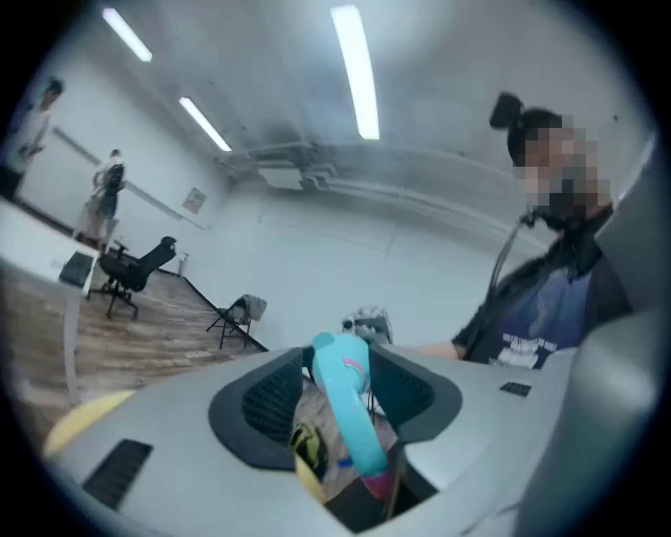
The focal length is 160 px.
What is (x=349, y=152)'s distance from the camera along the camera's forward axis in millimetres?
2854

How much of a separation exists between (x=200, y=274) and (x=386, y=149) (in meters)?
5.52

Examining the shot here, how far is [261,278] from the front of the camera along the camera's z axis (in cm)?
321.4

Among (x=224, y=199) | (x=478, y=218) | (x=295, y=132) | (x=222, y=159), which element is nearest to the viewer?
(x=478, y=218)

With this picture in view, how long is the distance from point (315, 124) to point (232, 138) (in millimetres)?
2329

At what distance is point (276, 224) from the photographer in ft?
11.76

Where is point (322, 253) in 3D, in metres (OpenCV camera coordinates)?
(-0.261, -0.259, 3.081)

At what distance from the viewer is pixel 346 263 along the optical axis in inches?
114.61

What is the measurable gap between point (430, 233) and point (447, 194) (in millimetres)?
914

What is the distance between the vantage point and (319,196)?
3.55 meters

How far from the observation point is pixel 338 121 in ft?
7.43

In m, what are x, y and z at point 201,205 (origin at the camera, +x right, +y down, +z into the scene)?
(-4.123, -1.896, 3.843)

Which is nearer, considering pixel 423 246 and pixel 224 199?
pixel 423 246

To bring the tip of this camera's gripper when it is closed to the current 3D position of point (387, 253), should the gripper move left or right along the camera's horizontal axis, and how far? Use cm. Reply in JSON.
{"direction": "right", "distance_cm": 93.5}

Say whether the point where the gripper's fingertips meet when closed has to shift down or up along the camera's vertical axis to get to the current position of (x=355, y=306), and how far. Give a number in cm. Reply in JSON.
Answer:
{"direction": "down", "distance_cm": 63.4}

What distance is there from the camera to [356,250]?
116.13 inches

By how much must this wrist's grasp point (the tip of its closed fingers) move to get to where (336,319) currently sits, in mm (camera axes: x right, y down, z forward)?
(-3, 854, 2521)

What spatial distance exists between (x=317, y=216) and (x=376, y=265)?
169.5 centimetres

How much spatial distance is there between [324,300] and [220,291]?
8.793 feet

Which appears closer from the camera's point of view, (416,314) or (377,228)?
(416,314)

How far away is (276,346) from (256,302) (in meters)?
0.96

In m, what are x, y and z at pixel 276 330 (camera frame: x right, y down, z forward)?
(-1.127, 1.225, 2.780)

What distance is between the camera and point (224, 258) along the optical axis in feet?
11.99

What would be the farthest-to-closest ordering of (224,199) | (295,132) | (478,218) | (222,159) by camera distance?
(224,199) → (222,159) → (295,132) → (478,218)

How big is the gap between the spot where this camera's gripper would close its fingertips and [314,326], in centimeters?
277.6

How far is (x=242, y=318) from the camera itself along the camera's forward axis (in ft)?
7.63
